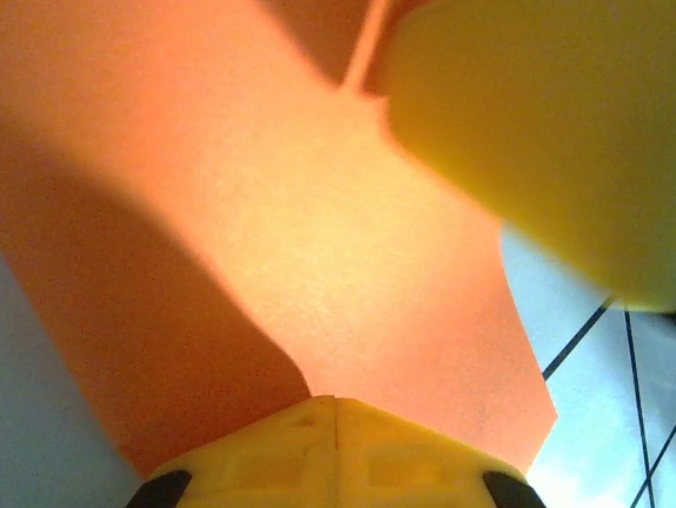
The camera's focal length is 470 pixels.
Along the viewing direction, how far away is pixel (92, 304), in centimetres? approx. 6.7 cm
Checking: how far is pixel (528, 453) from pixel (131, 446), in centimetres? approx. 12.4 cm
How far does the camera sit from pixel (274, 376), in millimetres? approx. 87 mm
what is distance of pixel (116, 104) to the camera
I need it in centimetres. approx. 6.7 cm
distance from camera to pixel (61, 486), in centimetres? approx. 6.5 cm
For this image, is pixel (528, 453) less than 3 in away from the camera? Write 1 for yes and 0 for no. 0
